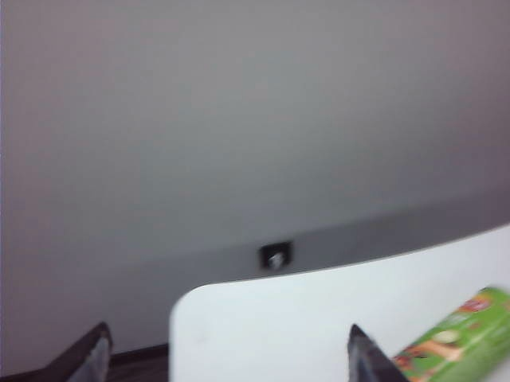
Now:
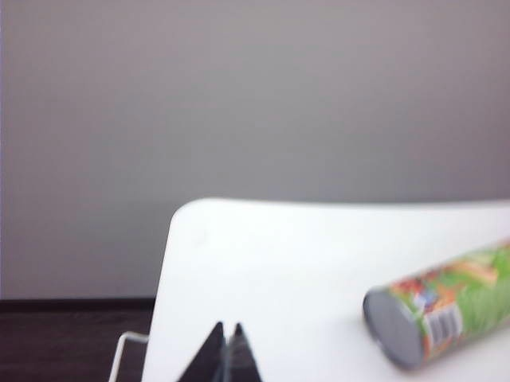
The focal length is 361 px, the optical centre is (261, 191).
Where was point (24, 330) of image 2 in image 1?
out of view
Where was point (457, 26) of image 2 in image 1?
[402, 65]
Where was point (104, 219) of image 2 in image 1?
[103, 286]
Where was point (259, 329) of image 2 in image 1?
out of view
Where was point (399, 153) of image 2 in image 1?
[369, 179]
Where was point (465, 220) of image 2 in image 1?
[433, 267]
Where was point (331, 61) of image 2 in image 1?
[292, 115]
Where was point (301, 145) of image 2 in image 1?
[278, 189]
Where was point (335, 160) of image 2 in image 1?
[311, 195]
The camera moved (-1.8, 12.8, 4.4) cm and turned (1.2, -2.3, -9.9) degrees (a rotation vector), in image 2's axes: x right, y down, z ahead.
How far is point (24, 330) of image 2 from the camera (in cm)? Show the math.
In image 1: out of view, so can't triangulate
Estimated depth ≈ 107.7 cm
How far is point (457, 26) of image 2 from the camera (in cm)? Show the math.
In image 1: (402, 65)
Lens distortion: small
Corrected for the turn = (402, 65) rotated by (-1.2, 2.3, 9.9) degrees = (437, 99)
Disparity in y = 99 - 26 = 73 px
Pixels from centre = 99 - 191 = -92 px
Depth = (focal length * move down - pixels from centre * move ahead) / disparity = (361 * 12.8 - (-92) * 4.4) / 73 = (4620.8 - (-404.8)) / 73 = 5025.6 / 73 = 68.8 cm
